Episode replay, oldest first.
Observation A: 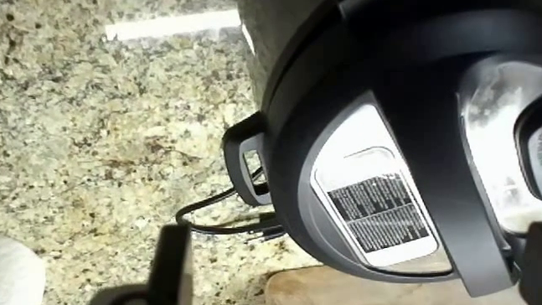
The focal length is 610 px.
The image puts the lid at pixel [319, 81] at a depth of 0.334 meters.
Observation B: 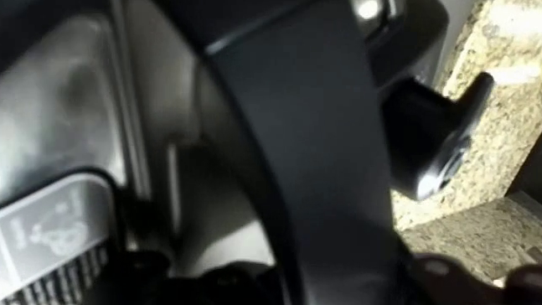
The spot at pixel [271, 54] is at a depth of 0.113 meters.
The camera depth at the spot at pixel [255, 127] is 0.112 meters.
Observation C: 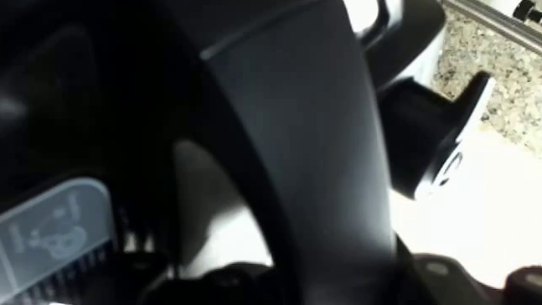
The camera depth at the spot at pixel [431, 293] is 0.120 meters.
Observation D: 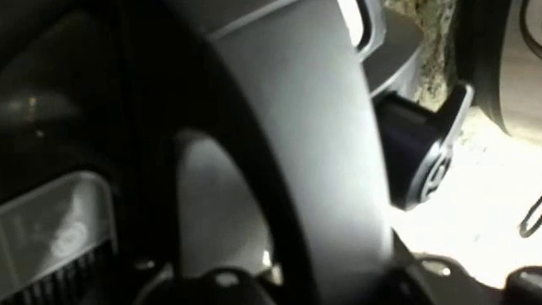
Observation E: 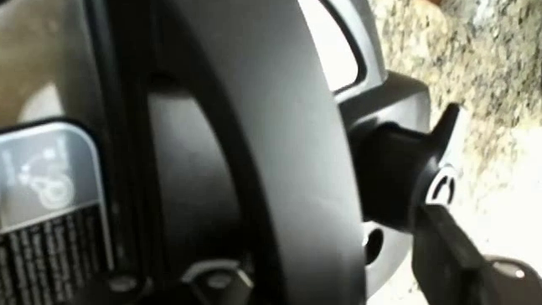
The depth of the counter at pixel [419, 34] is 0.307 meters.
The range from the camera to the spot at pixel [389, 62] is 0.295 meters.
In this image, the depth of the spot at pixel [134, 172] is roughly 0.137 meters.
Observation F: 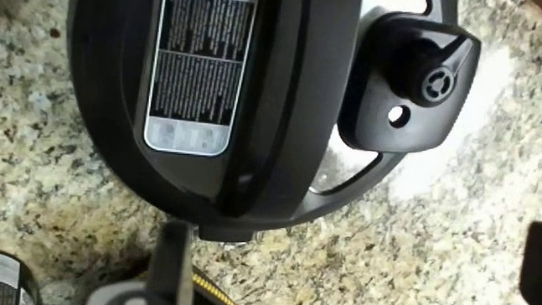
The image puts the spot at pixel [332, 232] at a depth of 0.450 meters.
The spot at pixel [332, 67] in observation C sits 0.122 meters from the camera.
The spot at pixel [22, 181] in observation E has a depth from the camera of 0.125 meters.
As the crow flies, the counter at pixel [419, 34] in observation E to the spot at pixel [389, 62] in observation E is 0.025 meters.
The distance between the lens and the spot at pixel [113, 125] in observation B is 0.130 meters.
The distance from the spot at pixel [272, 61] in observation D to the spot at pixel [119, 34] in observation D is 0.033 meters.
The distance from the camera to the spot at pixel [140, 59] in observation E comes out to 0.128 meters.
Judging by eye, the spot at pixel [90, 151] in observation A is 0.613 meters from the camera.
